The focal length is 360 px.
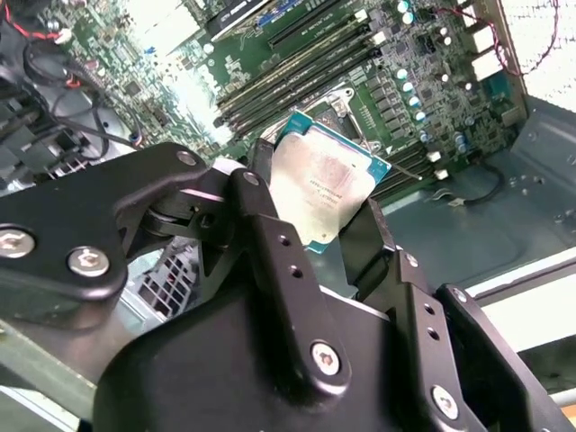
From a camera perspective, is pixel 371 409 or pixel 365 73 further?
pixel 365 73

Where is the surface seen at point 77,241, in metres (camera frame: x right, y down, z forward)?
(-0.040, 0.005, 0.068)

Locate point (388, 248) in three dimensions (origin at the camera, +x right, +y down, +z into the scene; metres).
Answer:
(0.037, 0.013, 0.130)

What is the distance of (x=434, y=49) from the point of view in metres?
0.282

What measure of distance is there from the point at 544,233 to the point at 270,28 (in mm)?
250

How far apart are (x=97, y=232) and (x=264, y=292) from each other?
0.120 feet

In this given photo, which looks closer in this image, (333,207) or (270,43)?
(333,207)

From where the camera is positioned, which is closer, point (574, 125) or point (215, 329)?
point (215, 329)

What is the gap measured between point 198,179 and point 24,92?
9.76 inches

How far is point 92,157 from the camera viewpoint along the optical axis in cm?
36.3

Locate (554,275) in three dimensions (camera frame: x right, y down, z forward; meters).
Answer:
(0.161, 0.038, 0.212)

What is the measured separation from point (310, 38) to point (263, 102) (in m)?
0.065

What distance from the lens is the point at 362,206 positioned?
0.507ft

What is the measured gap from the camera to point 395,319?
0.318ft

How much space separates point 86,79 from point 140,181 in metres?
0.281

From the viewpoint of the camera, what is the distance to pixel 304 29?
28.6 cm

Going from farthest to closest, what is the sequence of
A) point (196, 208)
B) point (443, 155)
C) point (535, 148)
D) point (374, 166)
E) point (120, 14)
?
1. point (443, 155)
2. point (120, 14)
3. point (535, 148)
4. point (374, 166)
5. point (196, 208)

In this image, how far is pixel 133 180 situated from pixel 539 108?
0.952 feet

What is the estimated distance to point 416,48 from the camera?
29.0cm

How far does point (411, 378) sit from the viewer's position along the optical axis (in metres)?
0.074

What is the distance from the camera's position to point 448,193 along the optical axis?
32.5 cm

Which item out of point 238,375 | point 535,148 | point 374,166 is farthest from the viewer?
point 535,148

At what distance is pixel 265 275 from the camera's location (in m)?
0.080
